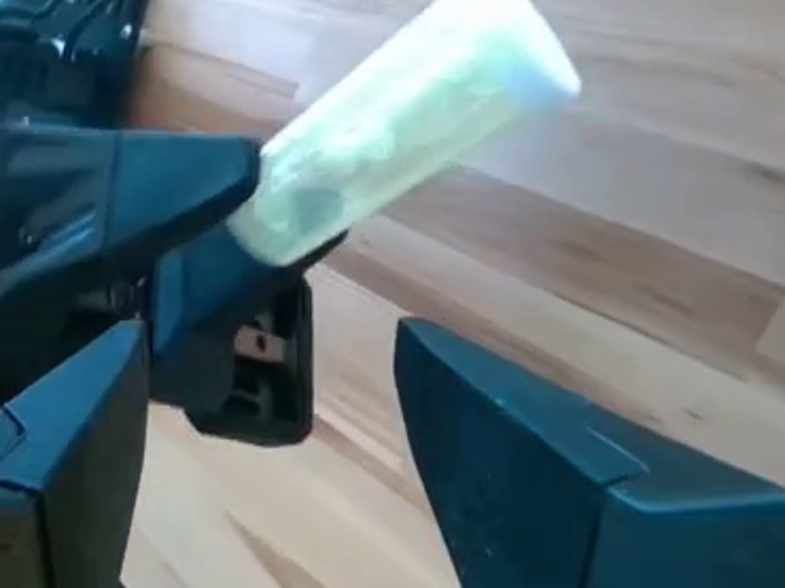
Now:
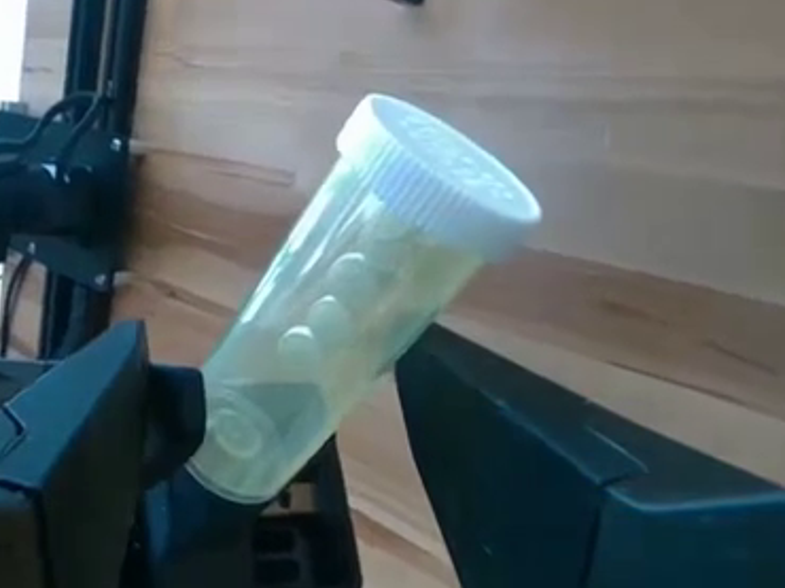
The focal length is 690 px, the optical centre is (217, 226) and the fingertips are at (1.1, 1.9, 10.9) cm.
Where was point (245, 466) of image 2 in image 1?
[273, 236]
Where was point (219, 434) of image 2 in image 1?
[257, 203]
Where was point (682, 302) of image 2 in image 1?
[629, 247]
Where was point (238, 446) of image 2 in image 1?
[272, 218]
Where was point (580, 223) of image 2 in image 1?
[556, 165]
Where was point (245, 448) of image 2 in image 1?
[277, 221]
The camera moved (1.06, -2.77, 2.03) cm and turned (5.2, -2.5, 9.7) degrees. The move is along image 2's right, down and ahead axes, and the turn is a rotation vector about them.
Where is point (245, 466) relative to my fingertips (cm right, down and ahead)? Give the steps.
In image 1: (273, 236)
Lens distortion: small
With the camera's turn undone = (273, 236) rotated by (-5.2, 2.5, -9.7) degrees = (310, 287)
Shift in y = 287 - 466 = -179 px
Pixels from centre = 287 - 226 = 61 px
Depth = (focal length · move down - pixels from centre · move ahead) / shift = (690 · (-2.77) - 61 · 2.03) / (-179) = (-1911.3 - 123.83) / (-179) = -2035.13 / (-179) = 11.4 cm
Right of the camera = (x - centre x) · depth / focal length = (245 - 217) · 11.4 / 690 = 0.5 cm
Down from the camera = (y - centre y) · depth / focal length = (466 - 226) · 11.4 / 690 = 4.0 cm
From the fingertips = (right, down, depth) - fingertips = (0.5, 4.0, 11.4) - (1.1, 1.9, 10.9) = (-0.6, 2.1, 0.5) cm
Would closing now pinch that exact spot? no
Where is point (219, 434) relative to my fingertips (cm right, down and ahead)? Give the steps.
In image 1: (257, 203)
Lens distortion: small
With the camera's turn undone = (257, 203) rotated by (-5.2, 2.5, -9.7) degrees = (288, 256)
Shift in y = 256 - 434 = -178 px
Pixels from centre = 256 - 226 = 30 px
Depth = (focal length · move down - pixels from centre · move ahead) / shift = (690 · (-2.77) - 30 · 2.03) / (-178) = (-1911.3 - 60.9) / (-178) = -1972.2 / (-178) = 11.1 cm
Right of the camera = (x - centre x) · depth / focal length = (219 - 217) · 11.1 / 690 = 0.0 cm
Down from the camera = (y - centre y) · depth / focal length = (434 - 226) · 11.1 / 690 = 3.3 cm
From the fingertips = (right, down, depth) - fingertips = (0.0, 3.3, 11.1) - (1.1, 1.9, 10.9) = (-1.1, 1.4, 0.2) cm
Would closing now pinch that exact spot? maybe
